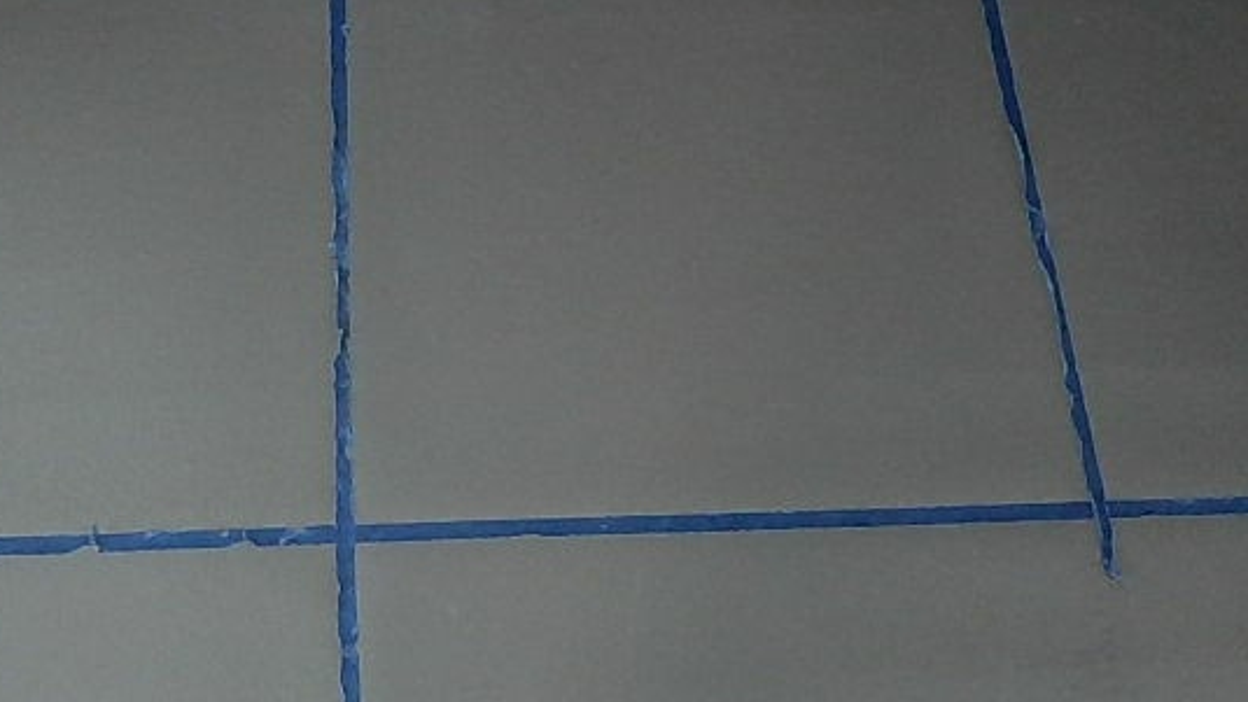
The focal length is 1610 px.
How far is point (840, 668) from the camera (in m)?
0.817
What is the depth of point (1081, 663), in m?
0.821
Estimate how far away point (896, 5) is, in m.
0.988
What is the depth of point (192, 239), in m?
0.901
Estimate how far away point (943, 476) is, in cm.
85.9
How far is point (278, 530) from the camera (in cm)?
83.4
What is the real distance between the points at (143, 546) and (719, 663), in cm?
29.9
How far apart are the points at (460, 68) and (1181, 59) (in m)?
0.439
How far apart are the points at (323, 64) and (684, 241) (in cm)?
23.8
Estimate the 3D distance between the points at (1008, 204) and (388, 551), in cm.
41.3
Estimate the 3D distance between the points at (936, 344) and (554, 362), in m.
0.212
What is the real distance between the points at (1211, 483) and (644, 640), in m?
0.326
